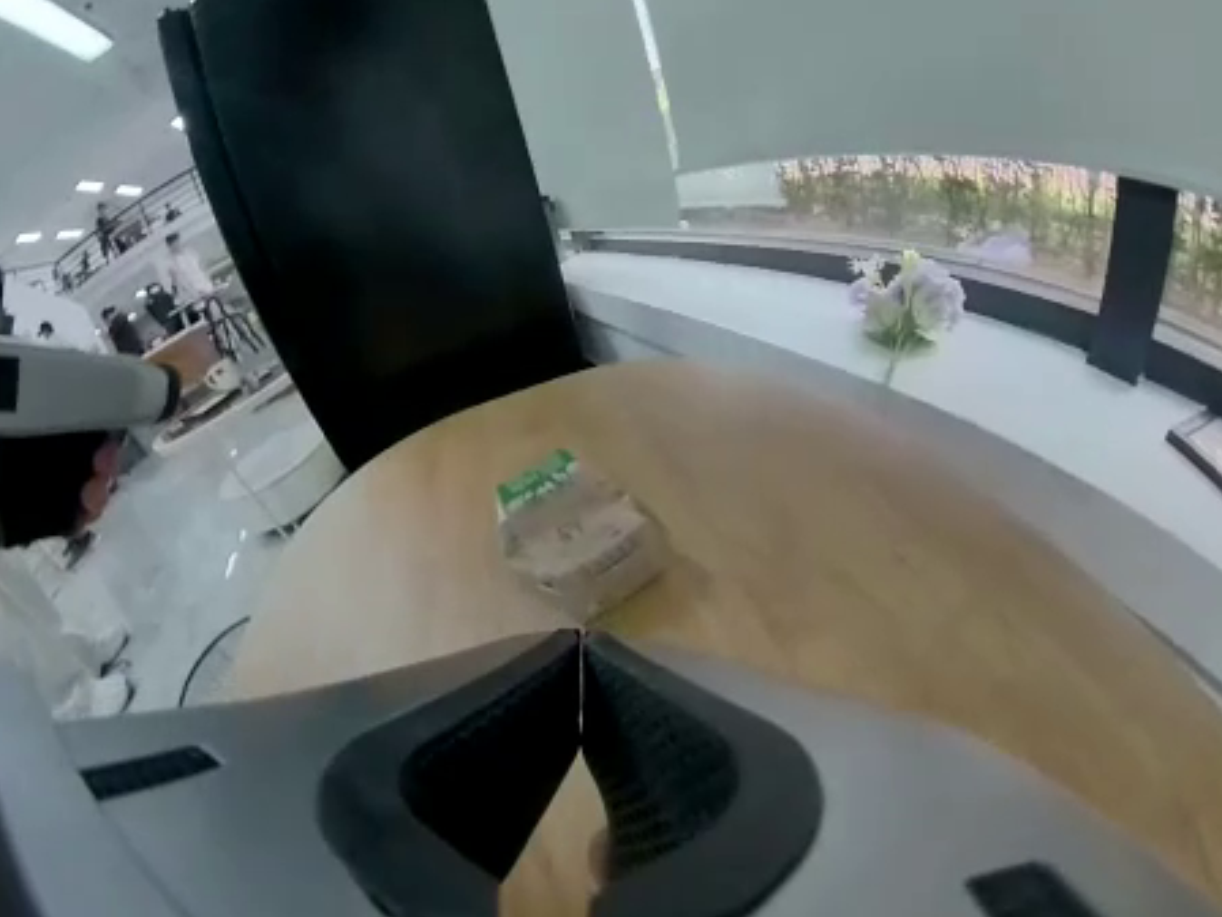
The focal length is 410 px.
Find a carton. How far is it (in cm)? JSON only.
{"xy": [572, 523], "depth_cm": 22.7}
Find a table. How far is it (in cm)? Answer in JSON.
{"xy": [940, 572], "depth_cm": 16.3}
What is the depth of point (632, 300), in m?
0.877
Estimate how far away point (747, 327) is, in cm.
61.3
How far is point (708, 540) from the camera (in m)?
0.225
